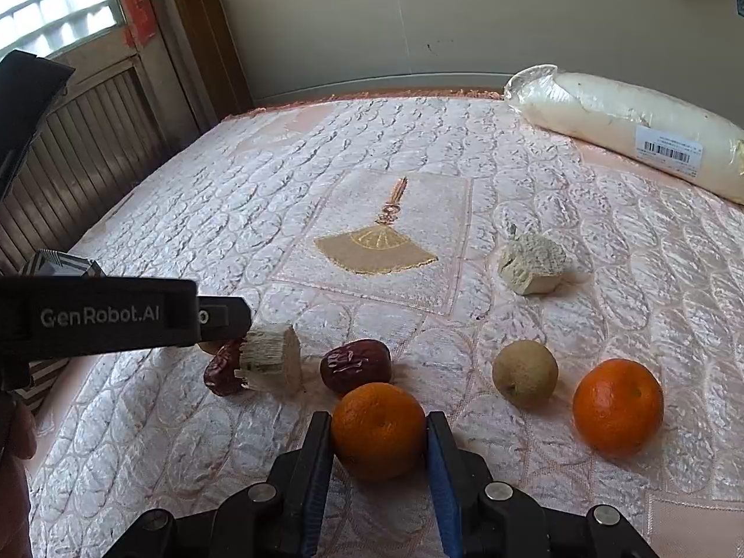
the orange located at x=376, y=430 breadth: 1.2 inches.
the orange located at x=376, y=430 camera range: 4.2 inches.
